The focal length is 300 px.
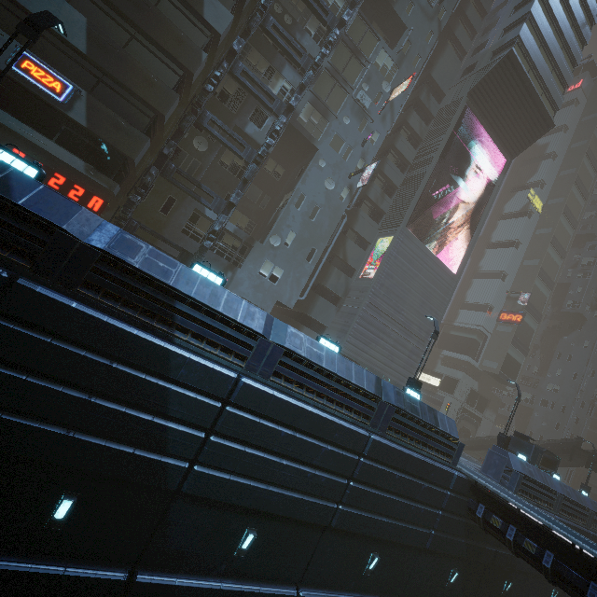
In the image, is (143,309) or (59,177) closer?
(143,309)

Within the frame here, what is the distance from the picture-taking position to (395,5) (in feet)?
85.1

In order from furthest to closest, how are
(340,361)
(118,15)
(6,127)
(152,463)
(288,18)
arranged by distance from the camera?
1. (288,18)
2. (118,15)
3. (6,127)
4. (340,361)
5. (152,463)

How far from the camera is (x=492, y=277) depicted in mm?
48938

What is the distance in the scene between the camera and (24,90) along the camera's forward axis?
1387 cm

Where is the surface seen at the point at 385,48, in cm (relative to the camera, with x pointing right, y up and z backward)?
(754, 2156, -2580)

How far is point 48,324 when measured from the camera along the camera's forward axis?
696 centimetres

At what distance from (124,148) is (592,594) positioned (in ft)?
88.2

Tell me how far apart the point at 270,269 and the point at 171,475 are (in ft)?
52.8

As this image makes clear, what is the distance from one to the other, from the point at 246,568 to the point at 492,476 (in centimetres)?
1628

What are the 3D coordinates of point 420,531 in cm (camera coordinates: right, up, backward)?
(542, -1036, -1329)

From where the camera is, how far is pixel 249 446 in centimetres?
960

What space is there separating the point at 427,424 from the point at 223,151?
21.8 meters

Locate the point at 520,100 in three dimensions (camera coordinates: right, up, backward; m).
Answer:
(21.36, 19.03, -28.66)

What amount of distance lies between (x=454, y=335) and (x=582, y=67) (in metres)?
56.1

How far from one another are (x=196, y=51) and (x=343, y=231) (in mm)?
17121

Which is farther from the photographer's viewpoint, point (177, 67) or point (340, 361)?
point (177, 67)

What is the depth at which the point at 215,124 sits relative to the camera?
66.1 ft

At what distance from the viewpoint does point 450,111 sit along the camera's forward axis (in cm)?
2920

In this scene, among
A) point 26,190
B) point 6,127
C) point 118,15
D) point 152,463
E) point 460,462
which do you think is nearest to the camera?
point 26,190

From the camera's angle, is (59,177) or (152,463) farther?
(59,177)

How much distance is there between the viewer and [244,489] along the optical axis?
30.9 ft

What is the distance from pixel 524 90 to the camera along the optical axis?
92.2 ft
